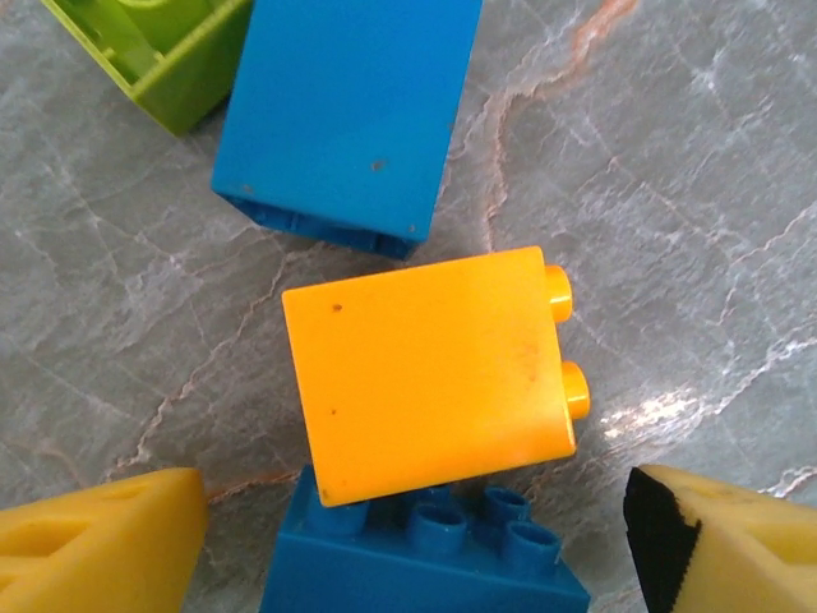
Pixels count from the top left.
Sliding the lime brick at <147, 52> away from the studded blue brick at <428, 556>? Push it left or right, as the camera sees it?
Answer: Left.
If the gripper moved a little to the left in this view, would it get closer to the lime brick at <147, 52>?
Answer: Yes.
